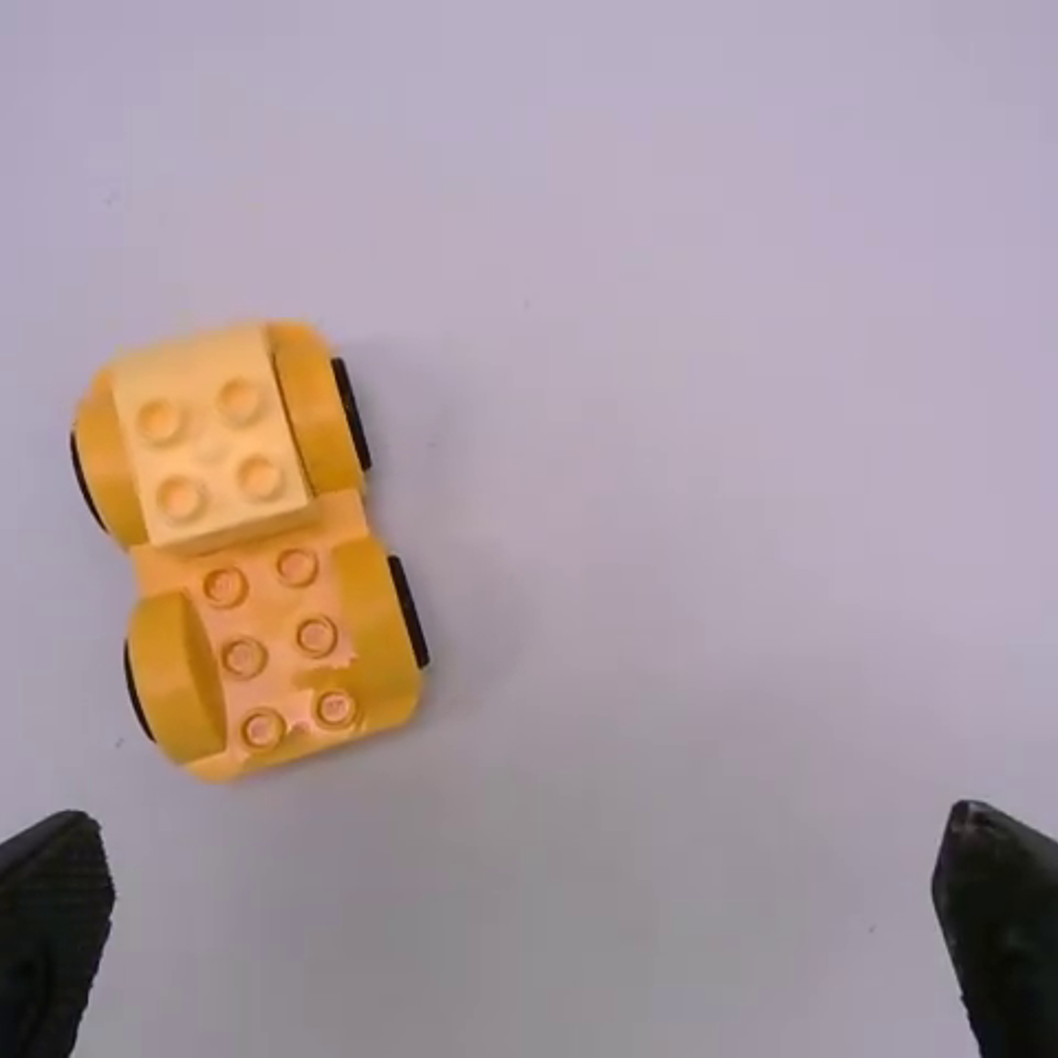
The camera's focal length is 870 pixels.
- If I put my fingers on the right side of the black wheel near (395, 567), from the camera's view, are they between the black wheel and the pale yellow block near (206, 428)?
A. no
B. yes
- A
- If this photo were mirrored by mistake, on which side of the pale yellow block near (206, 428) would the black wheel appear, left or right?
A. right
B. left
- B
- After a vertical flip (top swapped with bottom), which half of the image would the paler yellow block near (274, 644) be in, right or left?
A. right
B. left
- B
